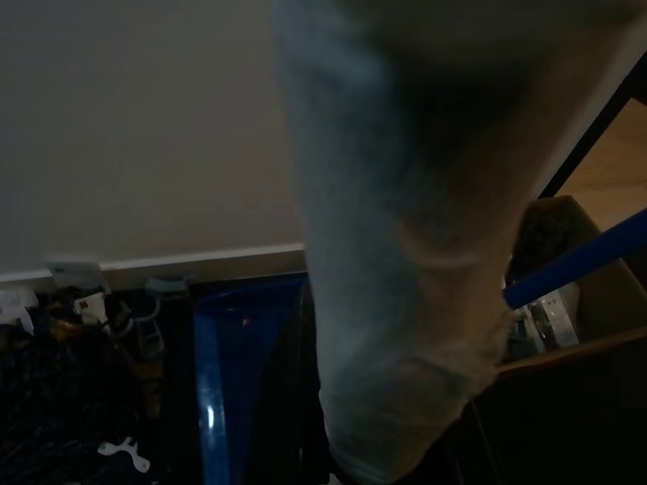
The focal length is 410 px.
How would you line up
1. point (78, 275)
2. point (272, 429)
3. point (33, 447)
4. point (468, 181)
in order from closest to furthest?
point (468, 181)
point (272, 429)
point (33, 447)
point (78, 275)

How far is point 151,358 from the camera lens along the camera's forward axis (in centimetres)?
69.7

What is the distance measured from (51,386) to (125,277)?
8.31 inches

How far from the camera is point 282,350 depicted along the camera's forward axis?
7.3 centimetres

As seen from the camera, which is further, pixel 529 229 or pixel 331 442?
pixel 529 229

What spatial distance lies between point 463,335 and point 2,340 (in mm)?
779

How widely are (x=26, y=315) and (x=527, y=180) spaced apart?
82.0 centimetres

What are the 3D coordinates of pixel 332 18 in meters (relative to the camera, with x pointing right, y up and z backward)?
(0.000, 0.022, -0.041)

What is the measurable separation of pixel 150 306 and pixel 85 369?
0.157 meters

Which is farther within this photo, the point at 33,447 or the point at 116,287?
the point at 116,287

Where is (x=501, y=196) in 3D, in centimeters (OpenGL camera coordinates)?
(1.8, 0.5, -4.4)

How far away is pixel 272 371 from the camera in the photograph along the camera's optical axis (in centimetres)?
7.1

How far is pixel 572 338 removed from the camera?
0.669 meters

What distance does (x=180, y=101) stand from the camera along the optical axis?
0.467 meters

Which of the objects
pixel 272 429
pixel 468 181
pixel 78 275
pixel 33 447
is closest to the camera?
pixel 468 181

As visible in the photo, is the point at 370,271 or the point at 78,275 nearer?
the point at 370,271

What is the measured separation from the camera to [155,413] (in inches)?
25.83

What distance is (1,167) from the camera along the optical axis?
508 mm

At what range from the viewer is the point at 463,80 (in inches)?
1.53

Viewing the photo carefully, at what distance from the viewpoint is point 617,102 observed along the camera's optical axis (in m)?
0.582

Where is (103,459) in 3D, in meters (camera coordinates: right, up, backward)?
(-0.331, -0.324, -0.604)

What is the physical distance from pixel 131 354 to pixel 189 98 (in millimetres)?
463

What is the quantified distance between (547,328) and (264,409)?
0.723 m
